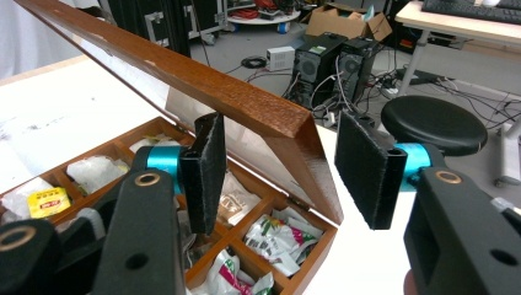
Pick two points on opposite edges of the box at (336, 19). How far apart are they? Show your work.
Real size ≈ 66.6 cm
Endpoints: (309, 18), (388, 23)
Size in the image = √((388 − 309)² + (23 − 18)²) = 79 px
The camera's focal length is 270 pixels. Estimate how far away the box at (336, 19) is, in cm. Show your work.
Distance = focal length × real size ÷ size in the image = 270 × 66.6 ÷ 79 = 227.6 cm
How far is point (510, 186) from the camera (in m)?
1.208
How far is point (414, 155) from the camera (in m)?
0.083
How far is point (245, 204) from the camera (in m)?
0.251
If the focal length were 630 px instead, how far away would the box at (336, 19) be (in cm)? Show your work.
Distance = focal length × real size ÷ size in the image = 630 × 66.6 ÷ 79 = 531.1 cm
